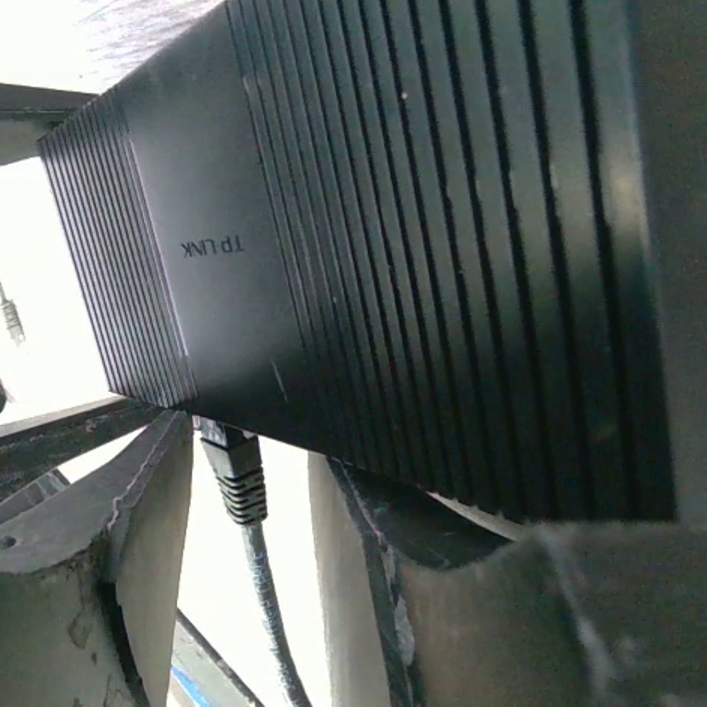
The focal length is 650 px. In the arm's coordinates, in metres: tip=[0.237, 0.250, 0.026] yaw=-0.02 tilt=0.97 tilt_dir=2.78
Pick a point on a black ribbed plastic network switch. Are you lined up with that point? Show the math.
Black ribbed plastic network switch: at (430, 200)
Where the gripper would land if lowered straight down: (245, 422)
Error right in the picture ≈ 0.051 m
Error up in the picture ≈ 0.073 m
Picture right, in the arm's axes = (cos(yaw), sin(yaw)) = (cos(-0.02), sin(-0.02)) = (1.000, -0.020)
Picture up, in the arm's axes = (-sin(yaw), cos(yaw)) = (0.020, 1.000)
Move = error right · picture right + error up · picture up = 0.051 · (1.000, -0.020) + 0.073 · (0.020, 1.000) = (0.052, 0.072) m
Target = tip + move = (0.237, 0.250) + (0.052, 0.072) = (0.289, 0.322) m
Distance to move = √(0.052² + 0.072²) = 0.089 m
Lined up (within 0.02 m)? 0.089 ≥ 0.02, so no
